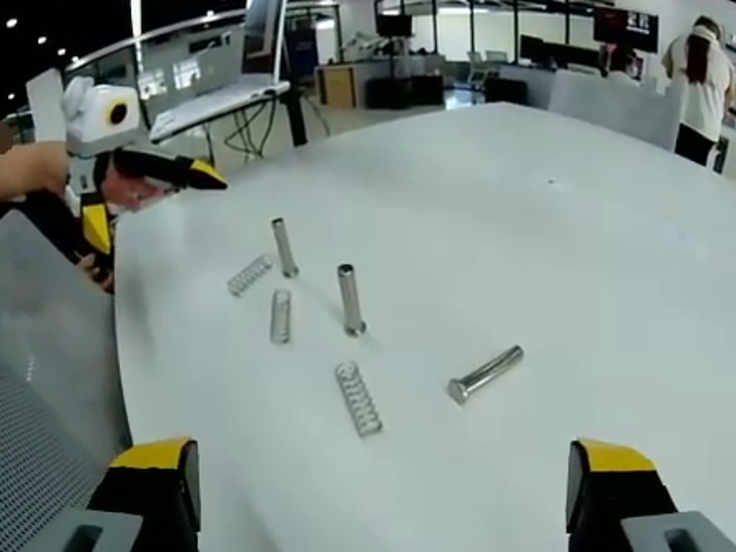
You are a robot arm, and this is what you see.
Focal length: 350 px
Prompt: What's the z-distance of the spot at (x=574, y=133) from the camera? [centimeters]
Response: 76.7 centimeters, roughly.

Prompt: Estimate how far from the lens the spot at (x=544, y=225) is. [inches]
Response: Looks like 15.0 inches.

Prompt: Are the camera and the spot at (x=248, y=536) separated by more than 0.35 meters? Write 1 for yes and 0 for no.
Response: 0

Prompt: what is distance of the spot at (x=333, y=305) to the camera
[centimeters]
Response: Looks like 30.1 centimeters.

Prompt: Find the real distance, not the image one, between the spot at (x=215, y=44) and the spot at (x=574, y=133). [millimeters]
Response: approx 5323 millimeters

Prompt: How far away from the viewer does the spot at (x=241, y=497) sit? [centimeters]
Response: About 16.7 centimeters from the camera.

